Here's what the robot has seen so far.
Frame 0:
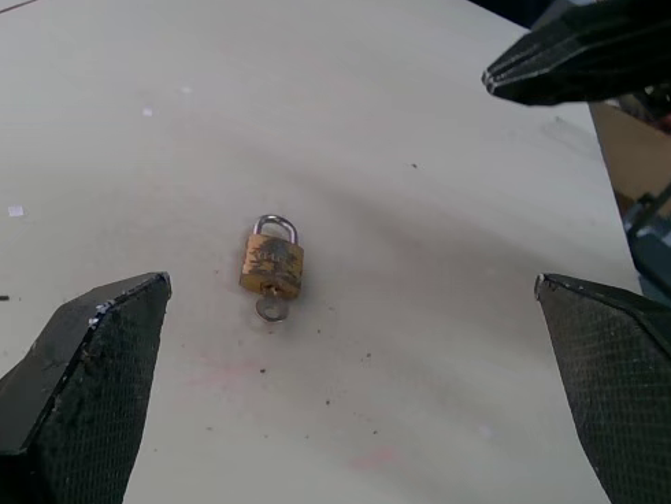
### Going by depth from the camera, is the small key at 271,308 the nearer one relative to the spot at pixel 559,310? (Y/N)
N

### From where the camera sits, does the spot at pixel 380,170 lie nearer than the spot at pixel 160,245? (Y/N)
N

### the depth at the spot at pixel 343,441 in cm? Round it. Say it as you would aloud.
Seventeen centimetres

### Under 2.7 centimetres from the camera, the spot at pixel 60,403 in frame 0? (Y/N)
N

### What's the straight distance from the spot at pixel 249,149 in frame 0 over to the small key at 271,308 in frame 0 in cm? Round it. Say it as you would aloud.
Ten centimetres

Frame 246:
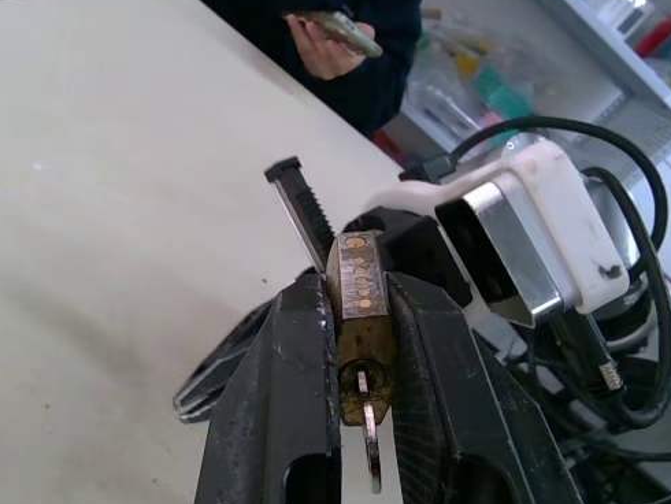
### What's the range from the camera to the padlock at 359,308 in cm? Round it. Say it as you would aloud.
Nine centimetres

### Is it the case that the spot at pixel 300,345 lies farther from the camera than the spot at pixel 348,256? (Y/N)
N

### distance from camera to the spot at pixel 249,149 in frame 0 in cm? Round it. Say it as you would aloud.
Twenty-seven centimetres

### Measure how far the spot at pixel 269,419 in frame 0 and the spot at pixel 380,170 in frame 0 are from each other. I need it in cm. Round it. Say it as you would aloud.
Seventeen centimetres

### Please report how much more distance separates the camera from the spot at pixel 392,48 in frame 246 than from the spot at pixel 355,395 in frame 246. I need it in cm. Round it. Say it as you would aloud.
Eighty centimetres

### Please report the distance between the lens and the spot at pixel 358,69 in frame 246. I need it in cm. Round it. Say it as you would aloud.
Eighty-two centimetres

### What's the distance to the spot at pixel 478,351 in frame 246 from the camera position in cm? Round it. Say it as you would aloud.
Seven centimetres

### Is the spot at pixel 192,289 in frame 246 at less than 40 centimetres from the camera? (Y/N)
Y

